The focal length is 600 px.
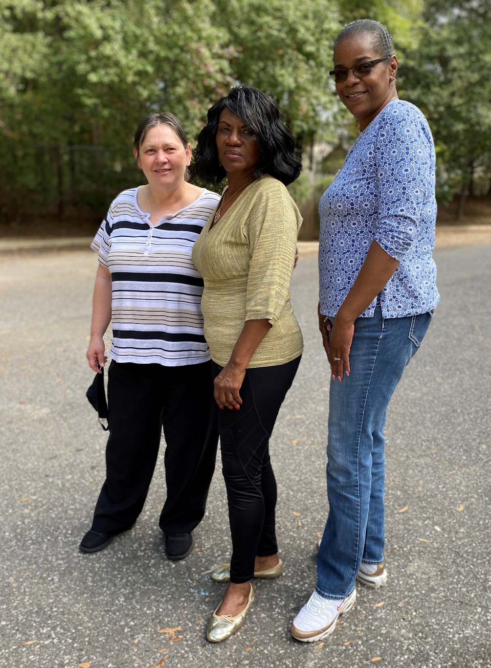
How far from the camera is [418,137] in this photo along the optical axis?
1812mm

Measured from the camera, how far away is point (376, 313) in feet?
6.41

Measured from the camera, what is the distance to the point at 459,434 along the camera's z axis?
3.93 metres

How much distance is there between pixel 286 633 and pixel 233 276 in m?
1.34

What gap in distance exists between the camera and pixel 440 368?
17.2 feet

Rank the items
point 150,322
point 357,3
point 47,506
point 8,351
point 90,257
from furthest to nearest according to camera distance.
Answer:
point 357,3, point 90,257, point 8,351, point 47,506, point 150,322

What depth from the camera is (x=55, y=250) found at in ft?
46.4

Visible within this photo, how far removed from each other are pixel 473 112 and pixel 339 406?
18.7m

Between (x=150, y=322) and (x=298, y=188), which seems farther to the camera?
(x=298, y=188)

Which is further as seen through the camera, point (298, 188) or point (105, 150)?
point (105, 150)

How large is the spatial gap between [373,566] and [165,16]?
1317cm

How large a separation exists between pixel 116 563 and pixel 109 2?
14036mm

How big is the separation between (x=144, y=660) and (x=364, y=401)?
1195 millimetres

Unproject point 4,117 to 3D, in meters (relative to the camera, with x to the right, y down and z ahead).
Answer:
(-6.24, -5.61, 15.59)

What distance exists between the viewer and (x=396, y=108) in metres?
1.82

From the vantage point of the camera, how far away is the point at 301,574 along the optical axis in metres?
2.57

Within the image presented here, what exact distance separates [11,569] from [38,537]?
252 millimetres

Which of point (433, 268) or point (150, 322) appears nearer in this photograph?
point (433, 268)

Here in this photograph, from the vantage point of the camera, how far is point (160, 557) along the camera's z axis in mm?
2719

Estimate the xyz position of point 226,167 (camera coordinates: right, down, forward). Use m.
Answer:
(-0.06, -0.57, 2.05)

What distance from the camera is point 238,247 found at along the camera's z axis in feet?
6.53

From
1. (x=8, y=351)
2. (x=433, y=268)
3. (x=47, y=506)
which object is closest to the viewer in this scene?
(x=433, y=268)

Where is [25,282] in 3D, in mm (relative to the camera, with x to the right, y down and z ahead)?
(-3512, -824, 9609)
